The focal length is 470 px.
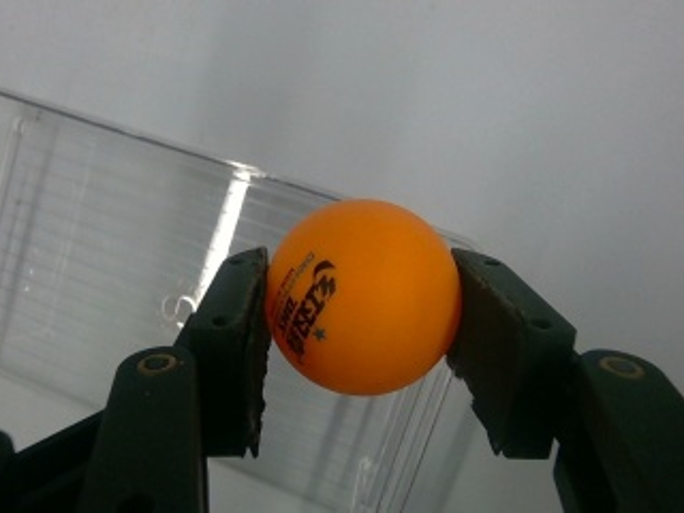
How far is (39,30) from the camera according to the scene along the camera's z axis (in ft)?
0.84

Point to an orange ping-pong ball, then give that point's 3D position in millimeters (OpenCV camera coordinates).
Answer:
(362,296), at (3, 6, 74)

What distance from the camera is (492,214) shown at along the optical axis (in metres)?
0.23

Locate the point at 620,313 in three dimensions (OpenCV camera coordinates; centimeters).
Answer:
(13.1, 2.7, 22.5)

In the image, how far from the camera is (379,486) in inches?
9.72

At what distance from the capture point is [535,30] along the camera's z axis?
22.2 cm

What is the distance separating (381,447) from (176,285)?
0.463 feet

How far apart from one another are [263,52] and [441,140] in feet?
0.34

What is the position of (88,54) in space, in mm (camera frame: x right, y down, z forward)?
(-144, -114, 254)

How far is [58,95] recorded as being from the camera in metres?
0.26

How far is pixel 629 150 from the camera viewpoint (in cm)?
22.0

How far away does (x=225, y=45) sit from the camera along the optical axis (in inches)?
9.56

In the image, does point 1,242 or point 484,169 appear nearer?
point 484,169

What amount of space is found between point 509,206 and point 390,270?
0.17 metres

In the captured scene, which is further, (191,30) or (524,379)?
(191,30)

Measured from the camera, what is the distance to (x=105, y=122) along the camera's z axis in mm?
253

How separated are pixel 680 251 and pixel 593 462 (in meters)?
0.20

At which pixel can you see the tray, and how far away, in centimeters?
(58,257), 26.2 centimeters
